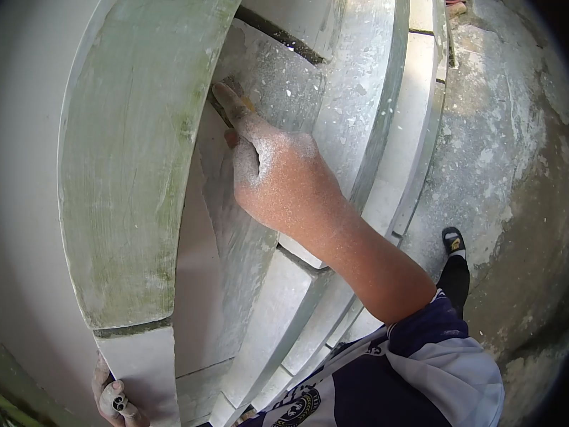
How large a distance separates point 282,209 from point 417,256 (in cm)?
121.4

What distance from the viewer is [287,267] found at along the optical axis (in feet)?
1.094

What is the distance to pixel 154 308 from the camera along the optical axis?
0.432 ft

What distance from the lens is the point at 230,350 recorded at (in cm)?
40.7

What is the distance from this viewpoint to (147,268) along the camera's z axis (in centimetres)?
11.7

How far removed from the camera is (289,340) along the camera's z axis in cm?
37.1

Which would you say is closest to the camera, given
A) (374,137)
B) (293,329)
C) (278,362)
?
(374,137)

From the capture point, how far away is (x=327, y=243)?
7.14 inches

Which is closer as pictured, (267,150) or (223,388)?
(267,150)

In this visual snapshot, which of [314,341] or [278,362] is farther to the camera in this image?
[314,341]

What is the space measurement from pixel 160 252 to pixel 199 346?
0.304m

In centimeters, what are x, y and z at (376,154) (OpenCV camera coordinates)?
(13.0, -8.2, 28.0)

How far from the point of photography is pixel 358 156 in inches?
10.07

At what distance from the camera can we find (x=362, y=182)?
0.910ft

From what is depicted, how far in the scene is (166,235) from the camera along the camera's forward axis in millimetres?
120

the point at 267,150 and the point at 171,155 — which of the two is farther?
the point at 267,150

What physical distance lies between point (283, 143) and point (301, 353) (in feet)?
2.401

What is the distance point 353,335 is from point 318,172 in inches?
59.56

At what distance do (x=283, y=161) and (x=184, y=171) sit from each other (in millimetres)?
74

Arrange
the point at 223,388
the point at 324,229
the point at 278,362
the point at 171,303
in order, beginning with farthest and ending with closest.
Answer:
the point at 223,388 → the point at 278,362 → the point at 324,229 → the point at 171,303

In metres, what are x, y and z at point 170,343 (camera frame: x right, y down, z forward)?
(-0.106, 0.125, 0.160)

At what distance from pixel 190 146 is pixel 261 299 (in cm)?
33.0

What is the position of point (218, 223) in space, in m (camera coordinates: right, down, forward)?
(-0.078, 0.012, 0.251)
